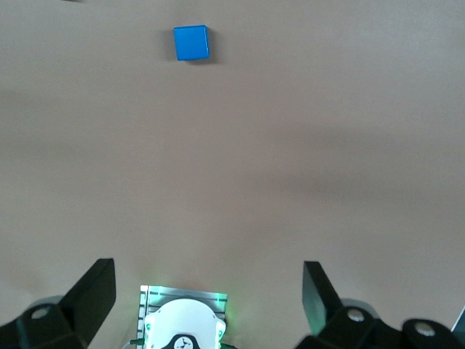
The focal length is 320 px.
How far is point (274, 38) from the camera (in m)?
0.541
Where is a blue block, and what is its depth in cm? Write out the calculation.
Location: (192, 45)
Edges: (175, 44), (208, 41)
Size in pixels = sqrt((208 - 175)^2 + (44 - 41)^2) = 33 px
True size ≈ 5.0 cm
Depth = focal length * true size / size in pixels = 320 * 5.0 / 33 = 48.5 cm
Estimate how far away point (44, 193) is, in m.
0.621
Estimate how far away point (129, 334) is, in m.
0.749
